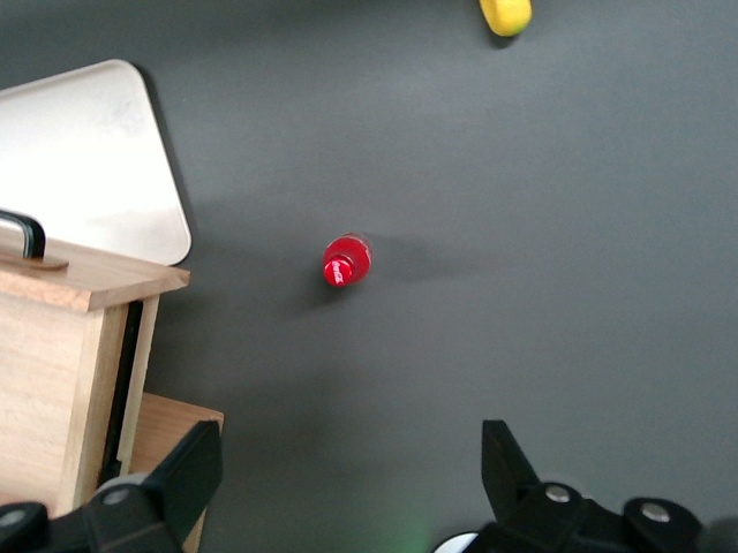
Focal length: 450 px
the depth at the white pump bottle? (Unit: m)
Not visible.
the depth at the tray? (Unit: m)
0.595
Locate a bottle with one point.
column 346, row 260
